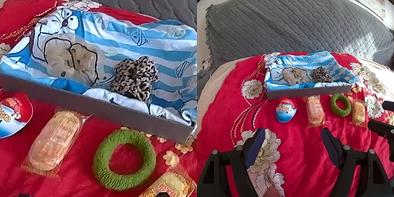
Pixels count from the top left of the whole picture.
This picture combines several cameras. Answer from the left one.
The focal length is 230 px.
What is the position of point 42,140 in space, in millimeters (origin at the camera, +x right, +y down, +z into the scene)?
(-66, 49, 257)

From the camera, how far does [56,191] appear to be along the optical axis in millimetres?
233

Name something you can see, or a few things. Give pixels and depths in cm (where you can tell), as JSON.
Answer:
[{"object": "green hair ring", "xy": [124, 159]}, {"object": "blue egg-shaped toy", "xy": [10, 117], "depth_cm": 27.6}, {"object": "cream scrunchie", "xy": [72, 59], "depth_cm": 36.2}, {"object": "grey tray", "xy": [94, 106], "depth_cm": 30.4}, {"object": "leopard scrunchie", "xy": [134, 77], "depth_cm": 33.3}, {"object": "orange snack pack", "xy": [56, 144], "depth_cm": 25.5}]

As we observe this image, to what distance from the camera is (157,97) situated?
1.139 feet

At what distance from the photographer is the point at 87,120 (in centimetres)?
31.1

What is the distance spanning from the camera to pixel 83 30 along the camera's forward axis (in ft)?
1.525

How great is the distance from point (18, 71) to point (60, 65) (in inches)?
2.56

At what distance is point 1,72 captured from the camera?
319 mm

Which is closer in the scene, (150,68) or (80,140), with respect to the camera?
(80,140)

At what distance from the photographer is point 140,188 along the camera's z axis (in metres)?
0.236

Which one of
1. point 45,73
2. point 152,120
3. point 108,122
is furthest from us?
point 45,73

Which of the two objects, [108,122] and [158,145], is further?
[108,122]

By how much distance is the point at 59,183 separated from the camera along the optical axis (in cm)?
23.9

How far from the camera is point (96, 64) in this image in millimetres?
347

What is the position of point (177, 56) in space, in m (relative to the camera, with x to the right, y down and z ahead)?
(0.150, -0.086, 0.410)

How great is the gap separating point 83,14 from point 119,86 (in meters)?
0.231

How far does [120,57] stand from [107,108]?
150 mm

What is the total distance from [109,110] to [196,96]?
12.1cm
